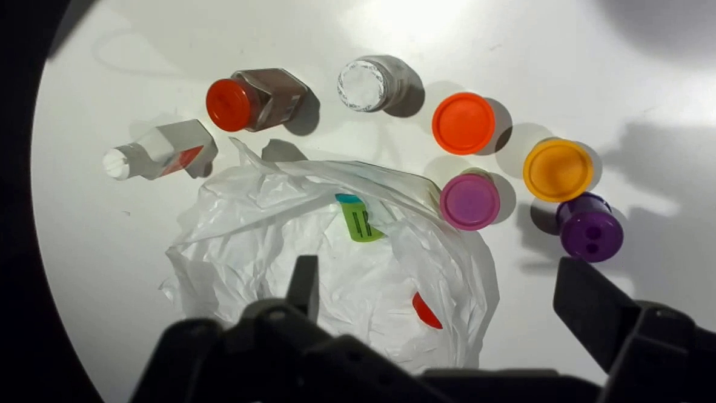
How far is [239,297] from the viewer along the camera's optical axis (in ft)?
1.685

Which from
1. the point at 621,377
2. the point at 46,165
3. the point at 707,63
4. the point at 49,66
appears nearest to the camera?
the point at 621,377

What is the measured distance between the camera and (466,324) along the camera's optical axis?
0.427 metres

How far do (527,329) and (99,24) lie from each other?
0.594 m

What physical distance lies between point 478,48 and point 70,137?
53.2 centimetres

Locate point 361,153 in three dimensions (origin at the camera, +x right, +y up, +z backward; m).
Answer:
(0.004, 0.050, -0.464)

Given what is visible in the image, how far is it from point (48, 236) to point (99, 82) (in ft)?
0.928

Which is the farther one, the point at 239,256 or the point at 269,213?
the point at 239,256

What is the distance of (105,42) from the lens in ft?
1.734

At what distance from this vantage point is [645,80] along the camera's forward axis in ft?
1.201

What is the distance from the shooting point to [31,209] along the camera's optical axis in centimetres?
67.4

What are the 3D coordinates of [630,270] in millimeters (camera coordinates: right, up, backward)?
(254, -64, -414)

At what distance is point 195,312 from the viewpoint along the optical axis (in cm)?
48.5

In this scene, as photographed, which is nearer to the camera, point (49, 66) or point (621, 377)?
point (621, 377)

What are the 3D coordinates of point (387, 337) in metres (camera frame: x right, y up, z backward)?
(0.035, -0.161, -0.520)

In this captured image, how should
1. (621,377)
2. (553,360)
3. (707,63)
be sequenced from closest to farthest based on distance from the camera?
1. (621,377)
2. (707,63)
3. (553,360)

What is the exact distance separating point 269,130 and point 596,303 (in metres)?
0.411

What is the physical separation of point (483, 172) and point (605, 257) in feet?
0.406

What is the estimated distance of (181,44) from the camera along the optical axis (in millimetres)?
495

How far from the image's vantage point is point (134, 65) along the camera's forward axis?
524 mm

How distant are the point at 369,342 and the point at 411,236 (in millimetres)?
183

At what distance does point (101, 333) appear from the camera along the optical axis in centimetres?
71.0

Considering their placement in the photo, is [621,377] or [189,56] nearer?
[621,377]
